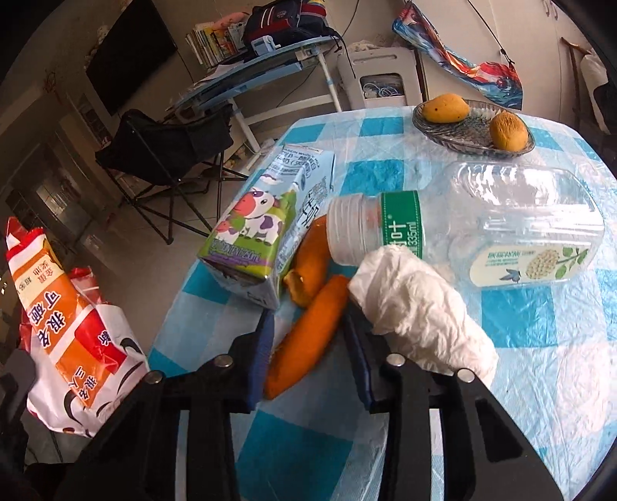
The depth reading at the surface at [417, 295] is 3.2 inches.
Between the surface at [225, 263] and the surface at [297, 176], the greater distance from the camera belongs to the surface at [297, 176].
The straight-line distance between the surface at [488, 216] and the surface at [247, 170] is 54.3 inches.
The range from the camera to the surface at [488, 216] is 3.0 inches.
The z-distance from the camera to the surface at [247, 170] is 50.7 inches.
